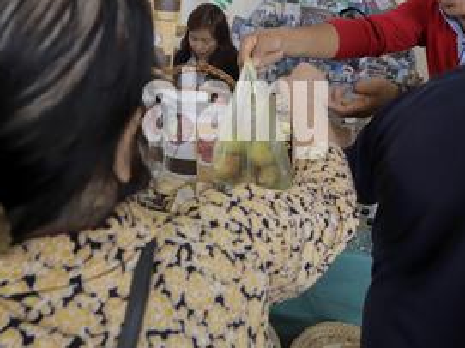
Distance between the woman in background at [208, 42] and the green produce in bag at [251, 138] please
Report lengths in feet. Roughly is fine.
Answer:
4
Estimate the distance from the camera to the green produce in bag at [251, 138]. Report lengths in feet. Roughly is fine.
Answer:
4
